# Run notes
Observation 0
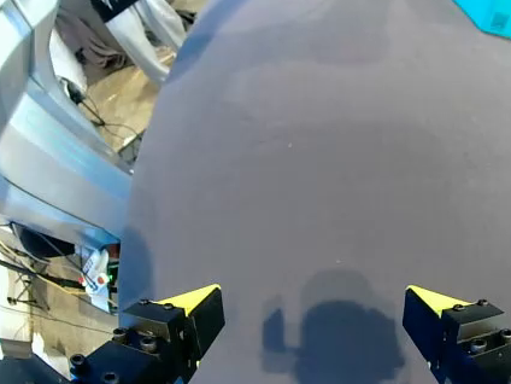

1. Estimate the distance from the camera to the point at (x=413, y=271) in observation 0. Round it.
0.20 meters
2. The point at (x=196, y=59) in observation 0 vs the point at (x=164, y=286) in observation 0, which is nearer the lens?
The point at (x=164, y=286) in observation 0
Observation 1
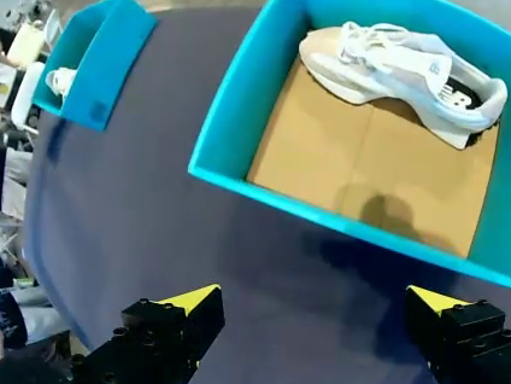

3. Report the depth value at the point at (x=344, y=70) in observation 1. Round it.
0.28 meters
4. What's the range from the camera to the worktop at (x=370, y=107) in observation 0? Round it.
0.28 meters
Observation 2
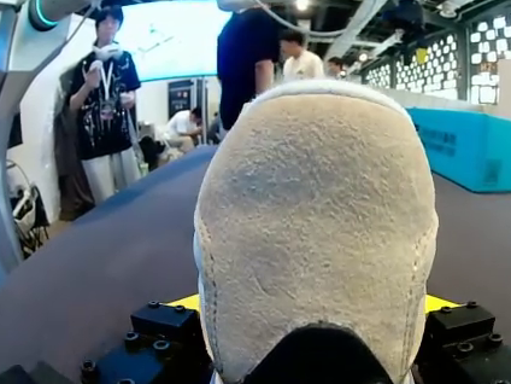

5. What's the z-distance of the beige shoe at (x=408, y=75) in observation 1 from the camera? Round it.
0.21 meters
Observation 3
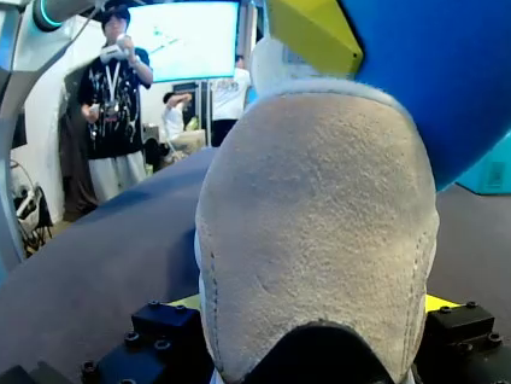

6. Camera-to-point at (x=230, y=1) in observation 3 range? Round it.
1.60 meters
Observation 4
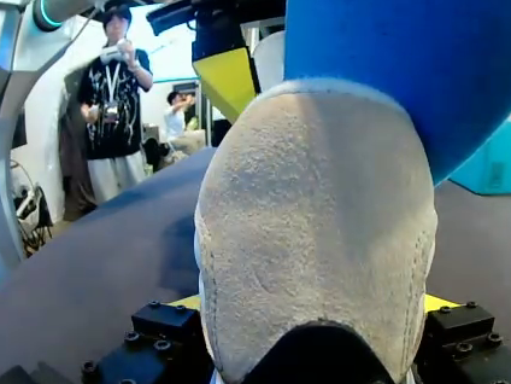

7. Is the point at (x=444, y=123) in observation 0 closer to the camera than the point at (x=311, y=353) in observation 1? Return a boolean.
True
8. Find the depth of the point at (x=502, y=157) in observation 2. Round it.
0.28 meters
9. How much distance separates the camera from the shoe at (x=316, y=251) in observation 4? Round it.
0.06 meters
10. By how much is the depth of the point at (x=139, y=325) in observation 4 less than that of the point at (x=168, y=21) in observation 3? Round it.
1.48 meters
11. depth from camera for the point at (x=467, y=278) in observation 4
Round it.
0.14 meters
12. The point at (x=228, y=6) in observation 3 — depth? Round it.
1.61 meters
